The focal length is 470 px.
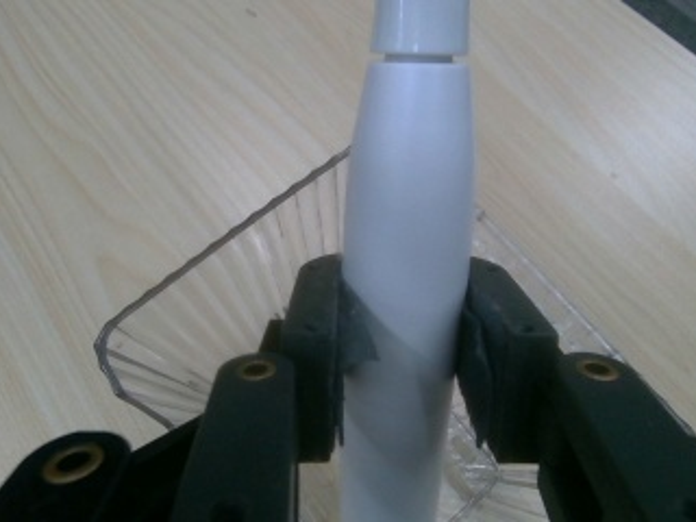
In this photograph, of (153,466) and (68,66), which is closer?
(153,466)

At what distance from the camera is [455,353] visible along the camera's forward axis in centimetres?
9.2

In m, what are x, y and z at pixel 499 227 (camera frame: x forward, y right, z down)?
(0.241, 0.077, -0.017)

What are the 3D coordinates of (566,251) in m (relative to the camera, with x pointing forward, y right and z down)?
(0.238, 0.111, -0.005)

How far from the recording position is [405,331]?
86 mm

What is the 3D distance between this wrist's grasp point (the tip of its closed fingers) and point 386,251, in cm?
3.1

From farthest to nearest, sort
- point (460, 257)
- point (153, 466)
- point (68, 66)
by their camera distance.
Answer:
1. point (68, 66)
2. point (460, 257)
3. point (153, 466)

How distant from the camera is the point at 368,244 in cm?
8.4

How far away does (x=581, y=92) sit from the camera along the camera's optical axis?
0.912ft

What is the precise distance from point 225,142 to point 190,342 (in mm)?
110

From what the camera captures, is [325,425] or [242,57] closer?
[325,425]

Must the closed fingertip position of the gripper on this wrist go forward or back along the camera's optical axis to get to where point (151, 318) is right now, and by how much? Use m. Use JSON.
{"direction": "forward", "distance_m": 0.105}

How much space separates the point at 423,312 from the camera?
0.278ft

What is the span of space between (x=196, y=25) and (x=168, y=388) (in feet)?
0.711

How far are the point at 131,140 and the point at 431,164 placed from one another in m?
0.225

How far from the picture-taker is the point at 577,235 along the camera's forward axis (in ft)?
0.791

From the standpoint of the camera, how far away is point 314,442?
0.241 feet

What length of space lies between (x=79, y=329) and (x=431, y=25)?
0.674ft

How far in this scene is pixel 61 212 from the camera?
237 millimetres

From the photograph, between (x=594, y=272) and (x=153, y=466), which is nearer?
(x=153, y=466)

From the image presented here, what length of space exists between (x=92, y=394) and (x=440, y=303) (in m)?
0.181

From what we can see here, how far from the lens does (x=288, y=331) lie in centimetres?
7.3

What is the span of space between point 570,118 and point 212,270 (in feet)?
0.711

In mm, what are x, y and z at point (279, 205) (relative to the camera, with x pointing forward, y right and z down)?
(240, -34, -28)

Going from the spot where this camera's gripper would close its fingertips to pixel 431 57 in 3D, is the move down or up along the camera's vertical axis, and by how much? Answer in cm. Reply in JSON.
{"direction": "up", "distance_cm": 4.0}

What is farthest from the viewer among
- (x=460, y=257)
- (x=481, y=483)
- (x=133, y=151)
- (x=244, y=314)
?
(x=133, y=151)

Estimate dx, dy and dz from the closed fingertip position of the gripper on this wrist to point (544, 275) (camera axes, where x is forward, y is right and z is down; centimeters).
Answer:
(11.9, 8.7, 0.0)
